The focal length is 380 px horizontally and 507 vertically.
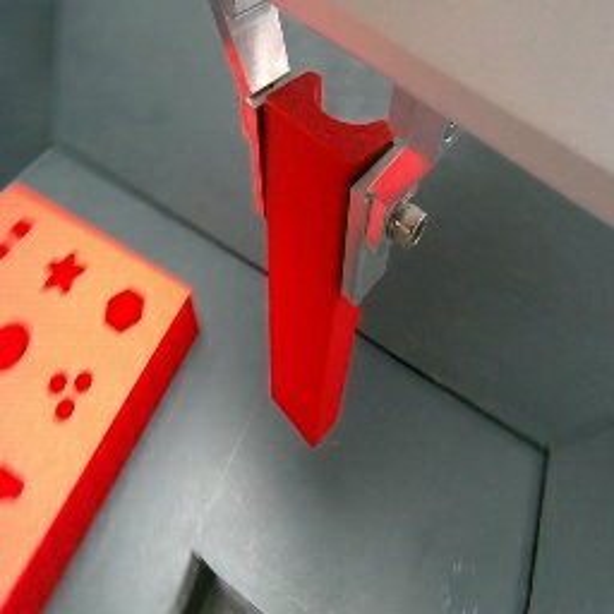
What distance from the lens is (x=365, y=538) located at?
306 millimetres

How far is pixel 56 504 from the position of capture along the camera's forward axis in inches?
10.22

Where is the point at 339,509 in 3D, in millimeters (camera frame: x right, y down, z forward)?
(33, 128, 315)

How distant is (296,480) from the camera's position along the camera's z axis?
324mm

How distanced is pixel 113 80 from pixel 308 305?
416 mm

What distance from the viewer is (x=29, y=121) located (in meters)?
0.466

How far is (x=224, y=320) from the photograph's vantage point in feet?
1.280

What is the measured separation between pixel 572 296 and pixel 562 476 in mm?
115

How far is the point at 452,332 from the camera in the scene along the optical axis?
350 mm

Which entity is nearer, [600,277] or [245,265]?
[600,277]

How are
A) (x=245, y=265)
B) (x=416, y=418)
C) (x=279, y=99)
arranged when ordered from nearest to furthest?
(x=279, y=99)
(x=416, y=418)
(x=245, y=265)

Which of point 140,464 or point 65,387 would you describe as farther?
point 140,464

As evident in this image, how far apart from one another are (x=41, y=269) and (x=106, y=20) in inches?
9.79

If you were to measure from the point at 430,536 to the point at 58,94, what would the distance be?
57.3 centimetres

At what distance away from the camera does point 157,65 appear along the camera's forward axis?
1.395 feet

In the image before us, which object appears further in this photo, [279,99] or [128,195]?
[128,195]

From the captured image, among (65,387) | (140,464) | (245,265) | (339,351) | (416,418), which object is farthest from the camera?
(245,265)

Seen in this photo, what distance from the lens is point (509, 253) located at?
12.79 inches

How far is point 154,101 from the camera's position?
1.418ft

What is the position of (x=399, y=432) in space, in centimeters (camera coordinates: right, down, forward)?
(9.2, 8.7, 34.6)

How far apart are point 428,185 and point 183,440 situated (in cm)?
28.1

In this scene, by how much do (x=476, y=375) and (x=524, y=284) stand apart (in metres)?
0.074

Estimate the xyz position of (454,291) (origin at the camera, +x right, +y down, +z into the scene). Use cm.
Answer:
(14.3, -1.1, 34.5)
